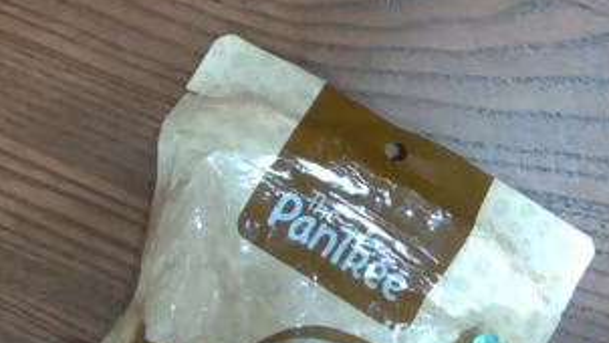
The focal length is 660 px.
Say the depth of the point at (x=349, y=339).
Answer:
22.7 cm
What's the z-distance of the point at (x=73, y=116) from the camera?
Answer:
25.2 cm
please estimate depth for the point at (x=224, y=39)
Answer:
24.6 cm
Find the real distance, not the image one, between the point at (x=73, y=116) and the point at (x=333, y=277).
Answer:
11.9 cm
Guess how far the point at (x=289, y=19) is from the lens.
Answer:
24.8 cm
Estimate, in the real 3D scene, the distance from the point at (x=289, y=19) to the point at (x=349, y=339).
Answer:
11.9 cm
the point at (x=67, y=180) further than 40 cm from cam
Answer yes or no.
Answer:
no
